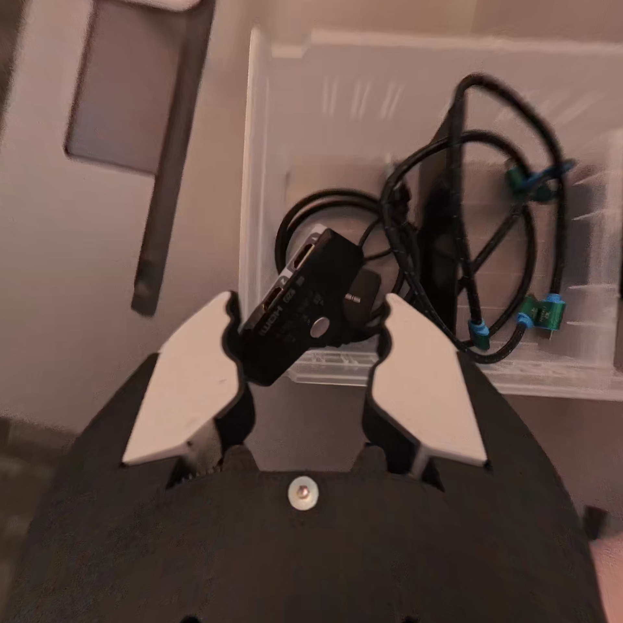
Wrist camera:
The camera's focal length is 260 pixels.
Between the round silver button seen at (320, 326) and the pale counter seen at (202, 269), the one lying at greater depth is the pale counter.
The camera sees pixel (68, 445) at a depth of 101.0 cm.
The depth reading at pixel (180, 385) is 7.7 cm.
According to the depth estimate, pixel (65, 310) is 26.0 cm from the camera.
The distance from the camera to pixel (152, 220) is 25.9 cm.
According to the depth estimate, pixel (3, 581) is 103.3 cm from the camera.
